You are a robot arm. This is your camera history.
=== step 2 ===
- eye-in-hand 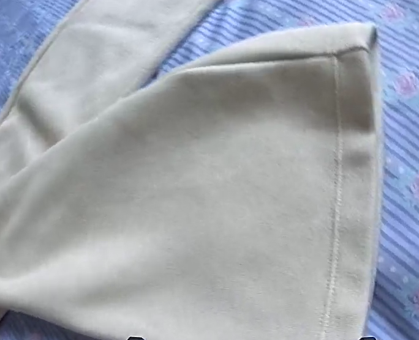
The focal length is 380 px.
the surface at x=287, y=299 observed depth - 20.0 cm
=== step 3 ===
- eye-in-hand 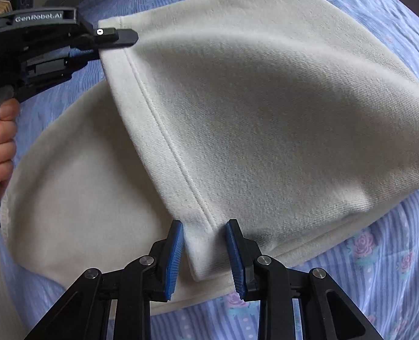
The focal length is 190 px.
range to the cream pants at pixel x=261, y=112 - 11.7 cm
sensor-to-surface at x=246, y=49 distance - 11.1 cm
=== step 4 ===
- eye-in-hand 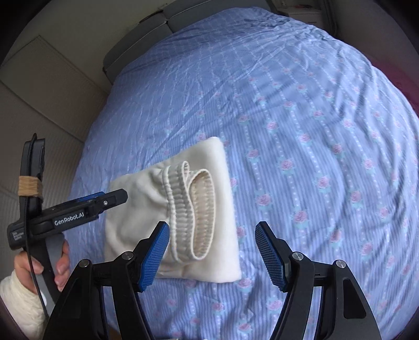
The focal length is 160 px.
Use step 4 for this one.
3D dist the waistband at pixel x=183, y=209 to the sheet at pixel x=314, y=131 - 26.6 cm
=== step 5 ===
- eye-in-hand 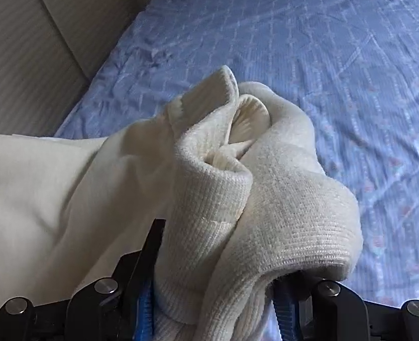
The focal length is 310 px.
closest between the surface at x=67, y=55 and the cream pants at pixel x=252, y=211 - the cream pants at pixel x=252, y=211
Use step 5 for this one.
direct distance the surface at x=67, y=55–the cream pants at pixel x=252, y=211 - 172.3 cm
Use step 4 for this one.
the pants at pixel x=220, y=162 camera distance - 27.1 cm
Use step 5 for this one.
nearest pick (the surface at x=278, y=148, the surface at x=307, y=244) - the surface at x=307, y=244
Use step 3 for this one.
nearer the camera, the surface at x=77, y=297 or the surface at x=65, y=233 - the surface at x=77, y=297
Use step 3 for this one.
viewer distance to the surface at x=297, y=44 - 11.0 cm
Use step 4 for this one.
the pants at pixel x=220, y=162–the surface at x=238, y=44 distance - 59.0 cm
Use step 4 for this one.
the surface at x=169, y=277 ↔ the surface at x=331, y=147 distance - 37.0 cm
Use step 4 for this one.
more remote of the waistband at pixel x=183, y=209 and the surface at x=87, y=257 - the surface at x=87, y=257
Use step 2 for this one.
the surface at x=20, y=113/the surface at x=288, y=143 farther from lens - the surface at x=20, y=113
